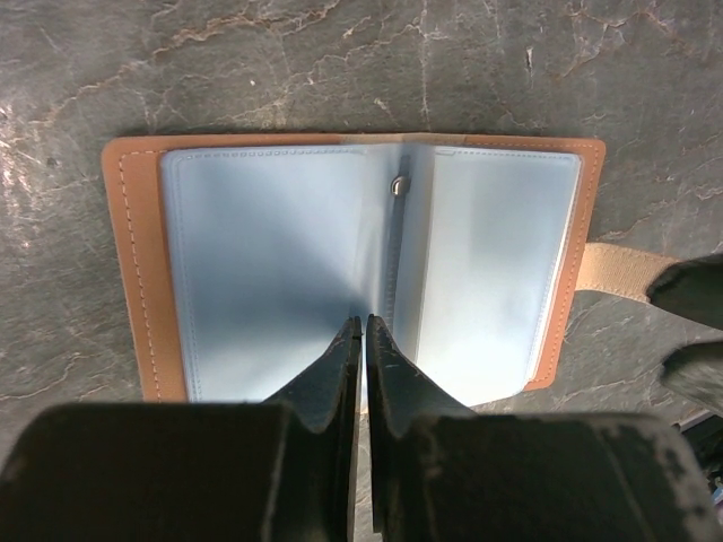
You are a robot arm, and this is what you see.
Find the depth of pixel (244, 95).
113 millimetres

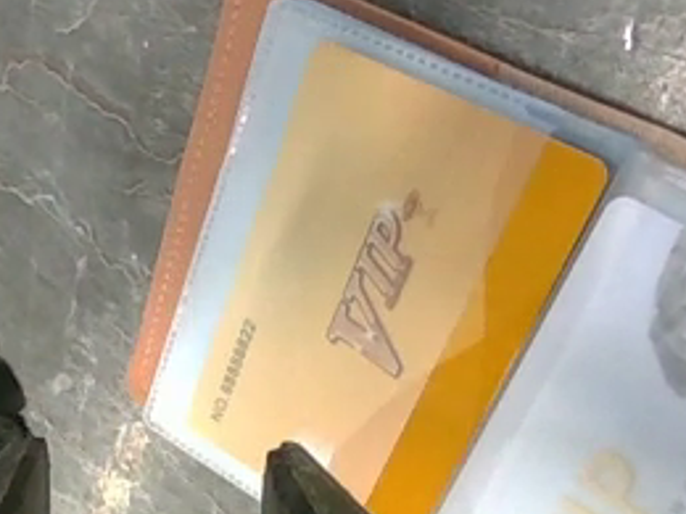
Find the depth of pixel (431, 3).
191 millimetres

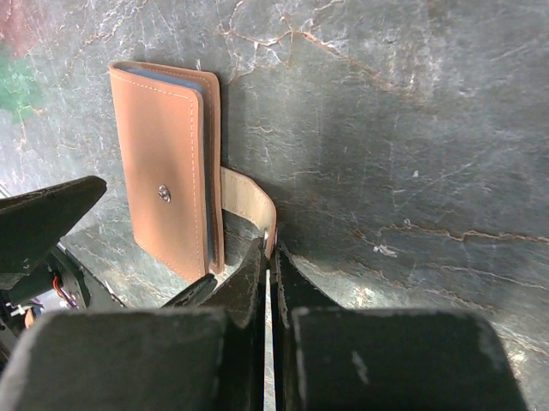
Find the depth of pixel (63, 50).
228 millimetres

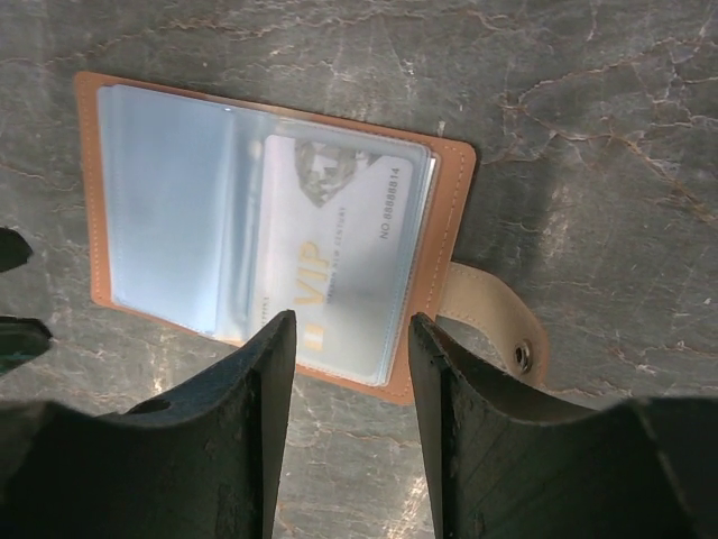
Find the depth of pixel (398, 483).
199 millimetres

